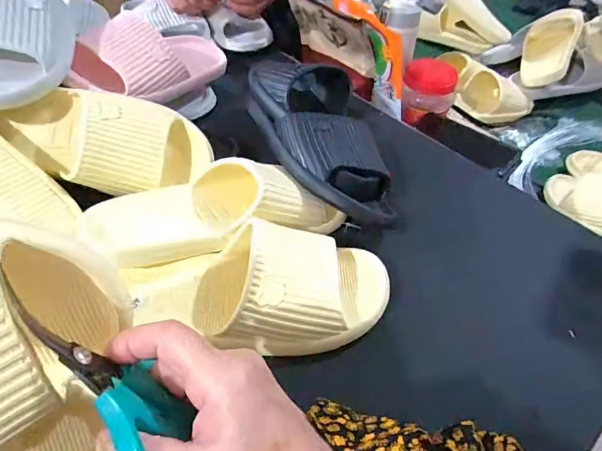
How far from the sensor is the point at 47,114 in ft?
1.43

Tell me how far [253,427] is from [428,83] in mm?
643

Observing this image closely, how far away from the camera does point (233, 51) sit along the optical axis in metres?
0.74

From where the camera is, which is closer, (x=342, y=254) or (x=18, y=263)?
(x=18, y=263)

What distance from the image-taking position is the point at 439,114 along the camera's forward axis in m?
0.72

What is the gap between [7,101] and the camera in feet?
1.34

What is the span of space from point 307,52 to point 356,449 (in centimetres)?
71.3

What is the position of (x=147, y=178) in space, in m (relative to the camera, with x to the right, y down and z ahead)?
(-0.156, -0.048, 0.433)

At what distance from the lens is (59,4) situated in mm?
462

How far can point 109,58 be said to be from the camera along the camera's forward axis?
0.48 meters

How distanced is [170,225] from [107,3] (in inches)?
37.64

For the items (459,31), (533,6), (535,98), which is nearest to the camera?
(535,98)

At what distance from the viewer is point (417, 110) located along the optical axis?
0.71 meters

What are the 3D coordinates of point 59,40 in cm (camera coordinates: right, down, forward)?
(-25.6, -19.6, 45.0)

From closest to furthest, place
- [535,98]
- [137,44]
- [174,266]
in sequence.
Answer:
[174,266], [137,44], [535,98]

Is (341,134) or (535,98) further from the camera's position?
(535,98)

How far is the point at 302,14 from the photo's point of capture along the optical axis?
2.379 feet

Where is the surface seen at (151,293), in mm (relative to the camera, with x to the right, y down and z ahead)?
(-129, 59, 368)

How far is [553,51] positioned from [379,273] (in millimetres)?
785

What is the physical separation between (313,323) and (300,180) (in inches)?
5.90

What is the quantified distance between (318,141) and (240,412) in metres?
0.30

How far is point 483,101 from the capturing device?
86.7 cm

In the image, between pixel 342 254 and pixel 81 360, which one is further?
pixel 342 254
